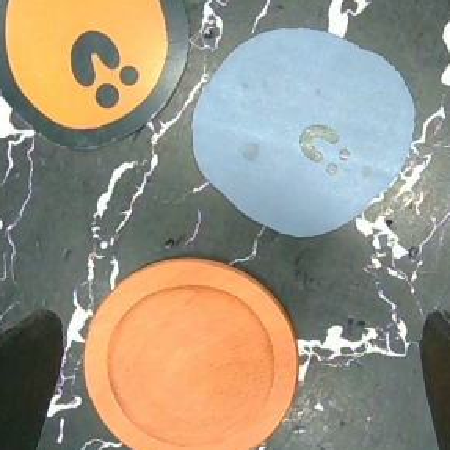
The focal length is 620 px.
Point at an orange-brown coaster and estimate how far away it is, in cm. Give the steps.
Pixel: (190, 344)
Edges: (85, 362), (297, 362)
Apparent span = 297 - 85 = 212 px
Real span: about 8.8 cm
Distance from the camera = focal length * real span / apparent span = 620 * 8.8 / 212 = 25.7 cm
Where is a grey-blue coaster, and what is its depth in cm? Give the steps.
Pixel: (306, 116)
Edges: (226, 61), (380, 192)
Apparent span = sqrt((380 - 226)^2 + (192 - 61)^2) = 202 px
Real span: about 8.2 cm
Distance from the camera = focal length * real span / apparent span = 620 * 8.2 / 202 = 25.2 cm
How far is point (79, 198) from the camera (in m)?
0.26
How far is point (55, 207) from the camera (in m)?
0.26
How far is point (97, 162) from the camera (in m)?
0.26
